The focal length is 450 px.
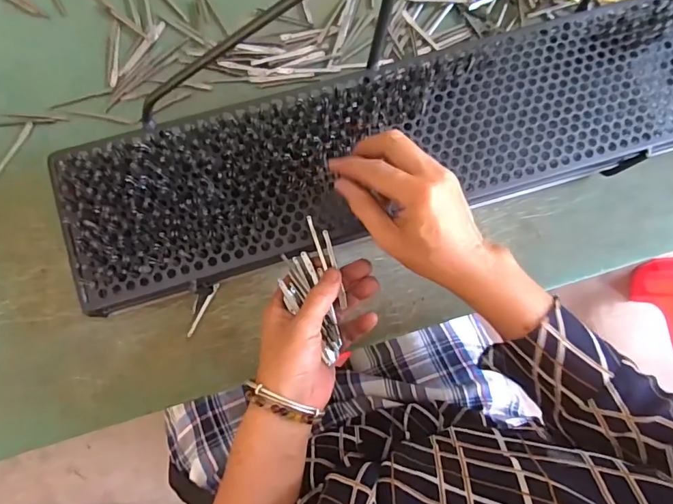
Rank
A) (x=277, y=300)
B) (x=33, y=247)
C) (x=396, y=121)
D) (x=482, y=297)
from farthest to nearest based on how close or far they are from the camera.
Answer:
1. (x=33, y=247)
2. (x=396, y=121)
3. (x=277, y=300)
4. (x=482, y=297)

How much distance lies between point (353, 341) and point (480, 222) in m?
0.203

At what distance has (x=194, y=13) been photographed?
48.8 centimetres

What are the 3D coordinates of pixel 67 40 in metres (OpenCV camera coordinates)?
(-0.279, -0.219, 0.475)

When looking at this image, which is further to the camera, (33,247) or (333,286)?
(33,247)

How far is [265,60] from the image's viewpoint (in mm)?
478

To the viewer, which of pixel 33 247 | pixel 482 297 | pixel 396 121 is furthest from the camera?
pixel 33 247

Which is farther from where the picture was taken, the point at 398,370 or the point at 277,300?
the point at 398,370

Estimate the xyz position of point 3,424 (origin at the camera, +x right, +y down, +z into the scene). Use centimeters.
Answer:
(-32.5, 16.9, 43.2)

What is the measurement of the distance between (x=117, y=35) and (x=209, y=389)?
1.249ft

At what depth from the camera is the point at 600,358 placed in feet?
1.061

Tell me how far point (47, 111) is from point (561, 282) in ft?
1.847

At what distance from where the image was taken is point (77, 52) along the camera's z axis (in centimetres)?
47.4

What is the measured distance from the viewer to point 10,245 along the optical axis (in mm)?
449

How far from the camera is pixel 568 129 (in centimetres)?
41.8

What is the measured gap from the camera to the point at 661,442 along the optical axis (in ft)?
0.983

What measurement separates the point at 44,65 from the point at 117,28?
83 mm

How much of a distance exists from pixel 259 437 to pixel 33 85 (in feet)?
1.380

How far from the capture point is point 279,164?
1.291ft

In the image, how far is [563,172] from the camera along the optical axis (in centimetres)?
41.5

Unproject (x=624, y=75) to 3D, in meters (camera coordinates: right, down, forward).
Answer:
(0.275, -0.168, 0.434)

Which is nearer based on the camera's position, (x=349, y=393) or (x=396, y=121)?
(x=396, y=121)
